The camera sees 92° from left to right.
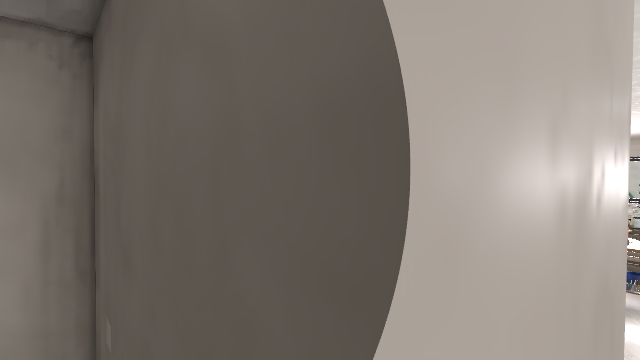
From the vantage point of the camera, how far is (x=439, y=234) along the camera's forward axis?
0.86 inches

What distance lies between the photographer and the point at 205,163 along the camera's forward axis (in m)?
0.47

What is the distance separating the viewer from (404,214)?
0.685 ft

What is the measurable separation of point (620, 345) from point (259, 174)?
0.998ft

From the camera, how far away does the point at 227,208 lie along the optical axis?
0.41 m

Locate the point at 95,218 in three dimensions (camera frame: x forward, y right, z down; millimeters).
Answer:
(1546, -1123, 193)

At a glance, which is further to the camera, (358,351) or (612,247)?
(358,351)

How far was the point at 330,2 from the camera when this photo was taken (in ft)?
0.85

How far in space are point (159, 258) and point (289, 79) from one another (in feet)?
1.81

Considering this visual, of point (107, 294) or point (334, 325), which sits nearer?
point (334, 325)

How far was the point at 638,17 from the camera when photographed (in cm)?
131.1

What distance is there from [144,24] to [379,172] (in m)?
0.79

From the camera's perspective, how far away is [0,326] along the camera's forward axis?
1.35m

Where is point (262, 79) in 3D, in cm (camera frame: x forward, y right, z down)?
(34.3, -6.4, -11.2)

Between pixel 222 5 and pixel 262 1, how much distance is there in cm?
11.0

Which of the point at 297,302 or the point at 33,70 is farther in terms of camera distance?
the point at 33,70

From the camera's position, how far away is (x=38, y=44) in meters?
1.41

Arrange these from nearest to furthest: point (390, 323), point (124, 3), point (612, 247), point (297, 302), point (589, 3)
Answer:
point (390, 323)
point (589, 3)
point (612, 247)
point (297, 302)
point (124, 3)

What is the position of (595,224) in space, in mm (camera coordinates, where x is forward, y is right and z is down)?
(69, 62, 10)

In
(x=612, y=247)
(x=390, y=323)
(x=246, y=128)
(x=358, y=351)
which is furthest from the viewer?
(x=246, y=128)

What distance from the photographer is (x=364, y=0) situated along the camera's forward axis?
0.764 feet

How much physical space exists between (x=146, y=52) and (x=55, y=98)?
1.10 m

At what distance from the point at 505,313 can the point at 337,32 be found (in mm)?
261
